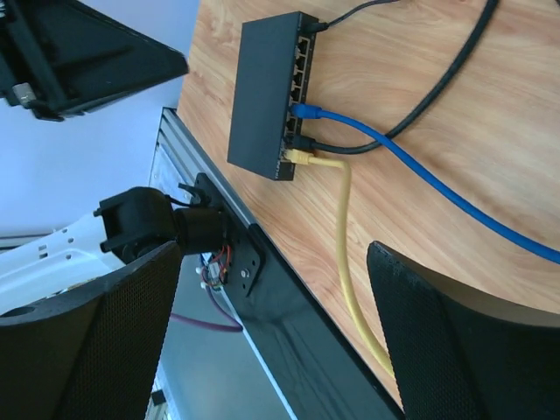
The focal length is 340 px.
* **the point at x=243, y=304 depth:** 0.44 m
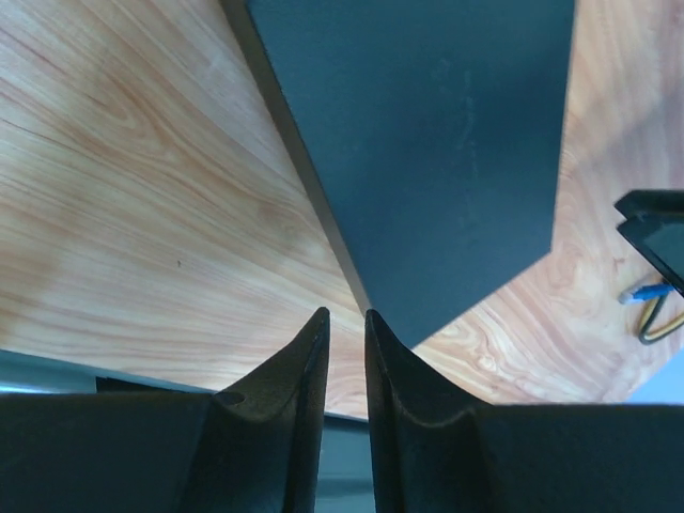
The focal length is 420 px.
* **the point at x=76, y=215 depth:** 0.12 m
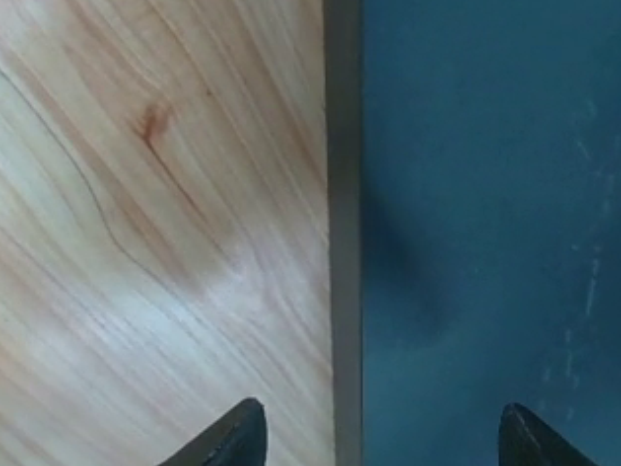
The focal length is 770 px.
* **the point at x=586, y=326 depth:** 0.17 m
